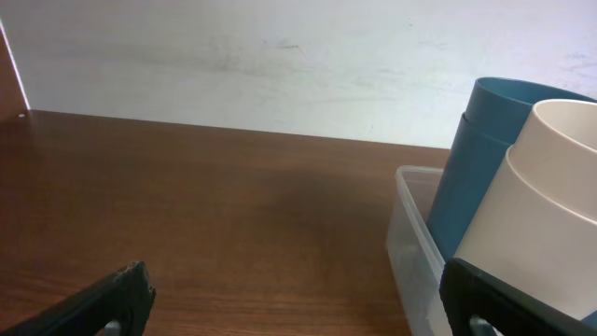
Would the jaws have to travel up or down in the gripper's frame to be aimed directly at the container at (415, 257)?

Down.

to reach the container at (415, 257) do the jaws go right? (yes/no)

Yes.

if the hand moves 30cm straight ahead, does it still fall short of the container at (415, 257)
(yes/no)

No.

